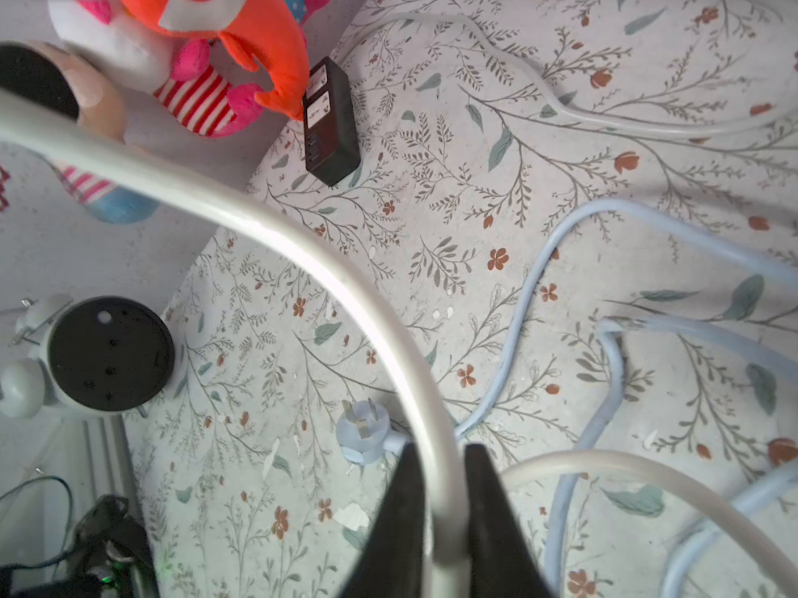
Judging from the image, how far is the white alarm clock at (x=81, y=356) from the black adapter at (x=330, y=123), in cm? 32.6 cm
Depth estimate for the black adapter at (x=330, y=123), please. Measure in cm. 40.6 cm
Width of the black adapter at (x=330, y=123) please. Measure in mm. 59 mm
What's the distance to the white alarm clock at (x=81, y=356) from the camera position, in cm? 37.2 cm
